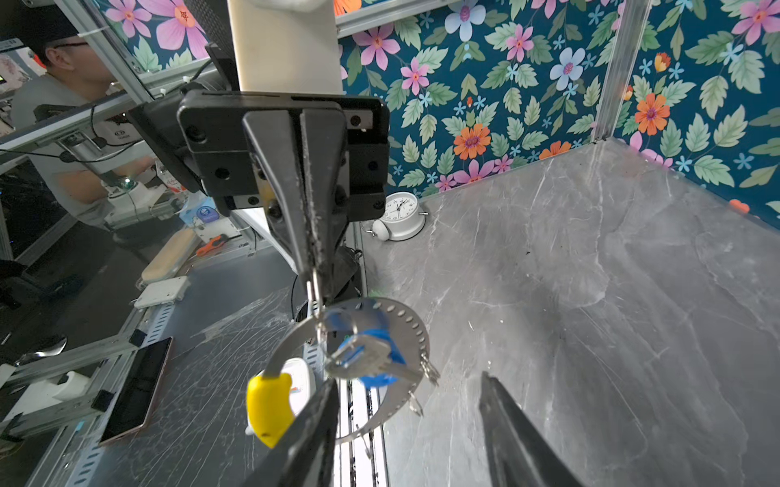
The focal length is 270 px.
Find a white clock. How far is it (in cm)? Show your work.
Pixel: (402, 222)
Opposite edges: (390, 239), (414, 195)
Apparent size = √((414 − 390)² + (239 − 195)²) = 50 px
Physical size ≈ 11.7 cm
Distance = focal length × physical size / apparent size = 270 × 11.7 / 50 = 63.2 cm
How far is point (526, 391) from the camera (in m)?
0.383
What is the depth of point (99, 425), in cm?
47.8
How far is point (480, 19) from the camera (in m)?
0.579
